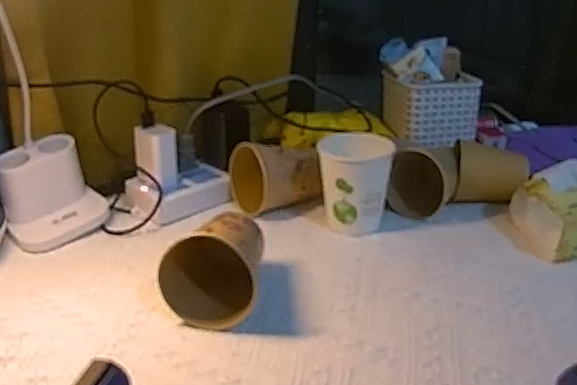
1. If a wiper moved rightward across the whole photo, which would it pass later, the brown paper cup at (x=209, y=269) or the desk lamp?
the brown paper cup
2. If a curtain were drawn across the photo starting from the left edge, would the desk lamp be hidden before the centre is?
yes
3. Suppose someone exchanges the positions of the brown paper cup at (x=209, y=269) and the white cup at (x=354, y=164); where would the brown paper cup at (x=209, y=269) sit relative to the white cup at (x=354, y=164) in the photo, right or left?
right
